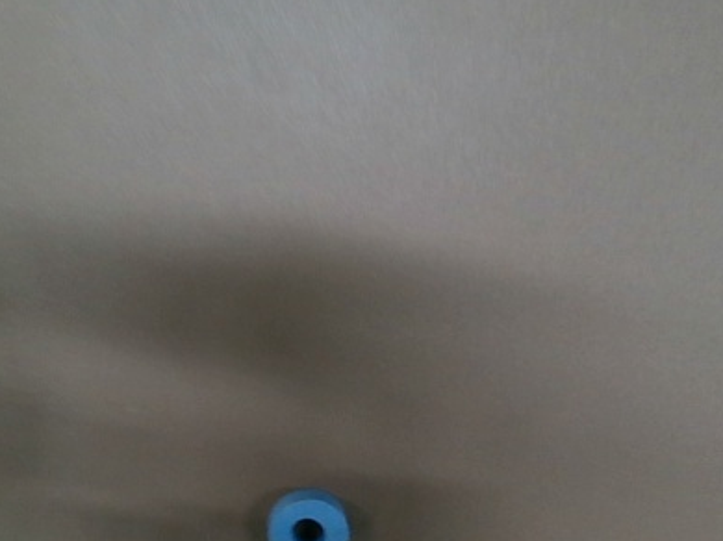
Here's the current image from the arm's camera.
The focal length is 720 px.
estimated depth of the surface at [475, 50]:
208 millimetres
viewer distance to the surface at [697, 528]:
237 millimetres
measured depth of the surface at [571, 375]:
225 millimetres
the surface at [369, 490] z-depth:
224 millimetres
spatial distance the surface at [475, 50] to the surface at [369, 490]:
135 millimetres
the surface at [633, 19] z-depth:
211 millimetres
